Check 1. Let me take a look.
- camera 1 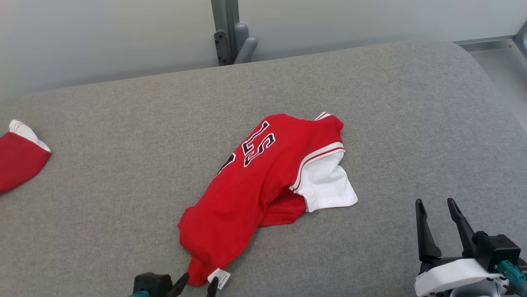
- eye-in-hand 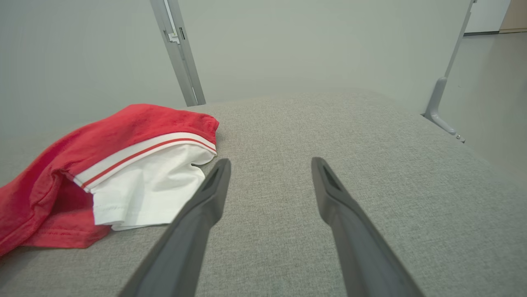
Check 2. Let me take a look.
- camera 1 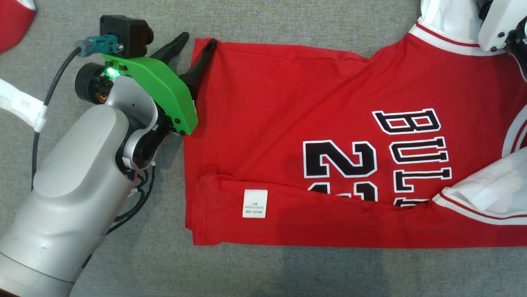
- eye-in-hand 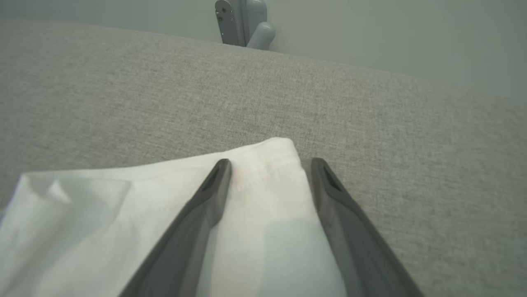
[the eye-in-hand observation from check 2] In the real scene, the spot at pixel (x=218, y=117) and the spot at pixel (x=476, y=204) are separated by 15cm, point to point.
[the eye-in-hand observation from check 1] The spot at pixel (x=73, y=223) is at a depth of 19cm.
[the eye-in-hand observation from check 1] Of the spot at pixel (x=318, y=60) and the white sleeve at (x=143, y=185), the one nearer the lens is the white sleeve at (x=143, y=185).
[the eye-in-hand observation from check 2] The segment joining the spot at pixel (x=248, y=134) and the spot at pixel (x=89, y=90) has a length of 12cm.
